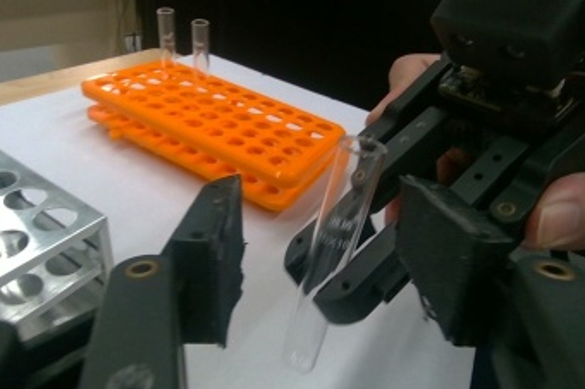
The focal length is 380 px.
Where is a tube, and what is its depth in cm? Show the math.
Location: (355, 169)
Edge pixels: (310, 247), (350, 259)
Apparent size = √((350 − 310)² + (259 − 247)²) = 42 px
True size ≈ 1.3 cm
Depth = focal length × true size ÷ apparent size = 380 × 1.3 ÷ 42 = 11.8 cm
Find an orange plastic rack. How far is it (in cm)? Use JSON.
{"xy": [209, 124], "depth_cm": 33.4}
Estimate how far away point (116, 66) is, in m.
0.580
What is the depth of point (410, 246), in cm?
9.1
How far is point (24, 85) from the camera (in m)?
0.487
